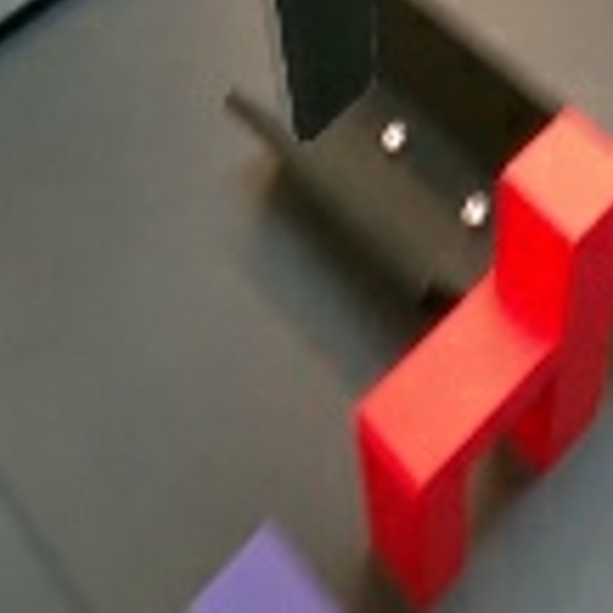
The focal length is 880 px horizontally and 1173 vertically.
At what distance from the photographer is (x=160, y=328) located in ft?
1.281

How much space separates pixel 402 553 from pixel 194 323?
0.437 ft

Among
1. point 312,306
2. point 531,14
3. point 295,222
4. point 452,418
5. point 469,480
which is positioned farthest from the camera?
point 531,14

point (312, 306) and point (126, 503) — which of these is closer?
point (126, 503)

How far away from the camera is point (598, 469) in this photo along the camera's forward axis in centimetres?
32.6

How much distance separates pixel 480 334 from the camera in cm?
28.1

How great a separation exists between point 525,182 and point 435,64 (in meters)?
0.149

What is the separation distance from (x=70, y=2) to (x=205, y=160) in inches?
4.95

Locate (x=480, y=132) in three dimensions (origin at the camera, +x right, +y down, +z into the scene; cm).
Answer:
(7.9, -5.9, 39.6)

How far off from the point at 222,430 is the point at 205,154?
12.1cm

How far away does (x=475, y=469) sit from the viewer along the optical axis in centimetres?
33.4

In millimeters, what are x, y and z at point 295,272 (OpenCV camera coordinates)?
(-4, -11, 395)

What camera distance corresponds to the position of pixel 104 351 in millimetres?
389

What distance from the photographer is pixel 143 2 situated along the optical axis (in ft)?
1.643

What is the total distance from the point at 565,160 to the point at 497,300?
0.136 feet

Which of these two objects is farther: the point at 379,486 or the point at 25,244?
the point at 25,244

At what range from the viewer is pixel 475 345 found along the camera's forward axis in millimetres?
279

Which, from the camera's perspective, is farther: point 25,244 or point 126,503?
point 25,244

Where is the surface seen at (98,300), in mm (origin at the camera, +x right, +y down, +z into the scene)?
(-89, -1, 403)

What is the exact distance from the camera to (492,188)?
1.296ft

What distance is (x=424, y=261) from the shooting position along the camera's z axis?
13.43 inches

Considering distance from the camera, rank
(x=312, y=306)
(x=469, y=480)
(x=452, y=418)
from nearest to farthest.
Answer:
(x=452, y=418) → (x=469, y=480) → (x=312, y=306)

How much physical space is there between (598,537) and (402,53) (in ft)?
0.647
